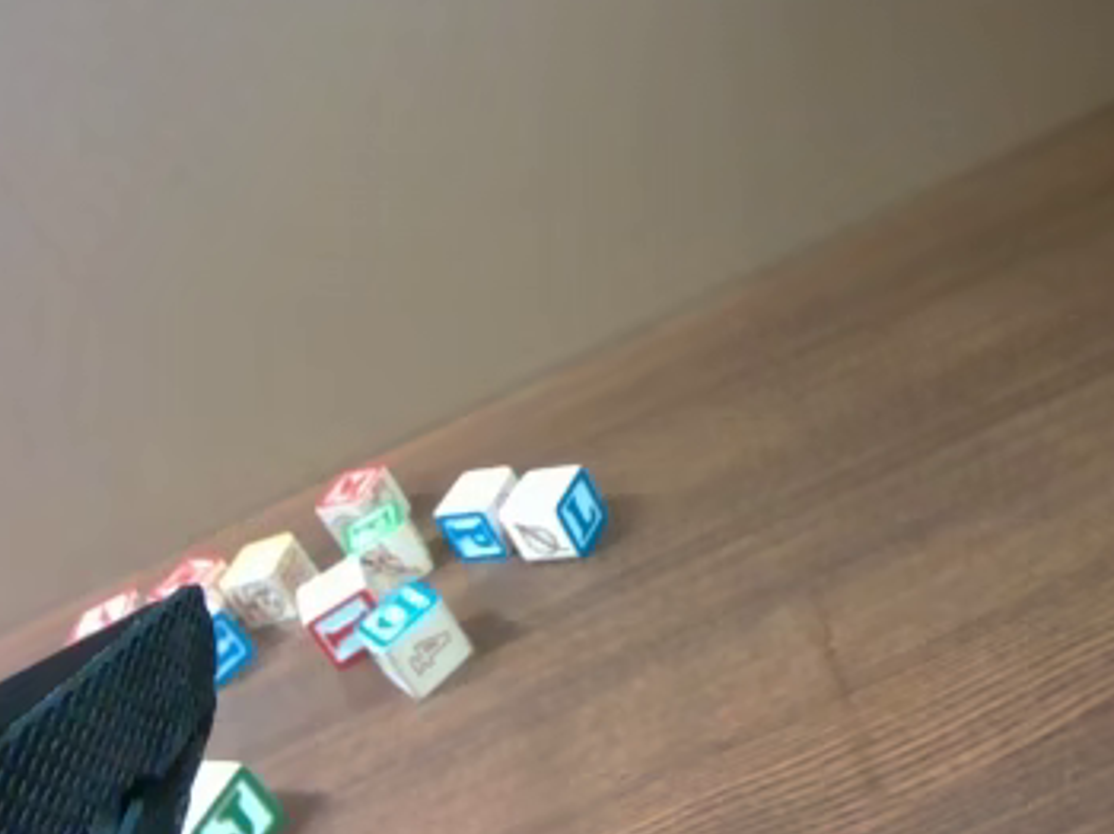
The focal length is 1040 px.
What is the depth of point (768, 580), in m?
0.396
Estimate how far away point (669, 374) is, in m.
0.578
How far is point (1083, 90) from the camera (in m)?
0.667
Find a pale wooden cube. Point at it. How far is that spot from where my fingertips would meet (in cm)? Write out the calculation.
Where the fingertips would meet: pixel (710, 653), depth ~ 9.5 cm
Pale wooden cube: pixel (272, 565), depth ~ 50.1 cm
Ahead = object depth - fingertip depth = 50.1 - 9.5 = 40.6 cm
Right of the fingertips ~ -21.5 cm
Down from the fingertips ~ 10.7 cm
Straight-line distance = sqrt(ahead**2 + right**2 + down**2) = sqrt(40.6**2 + (-21.5)**2 + 10.7**2) = 47.2 cm
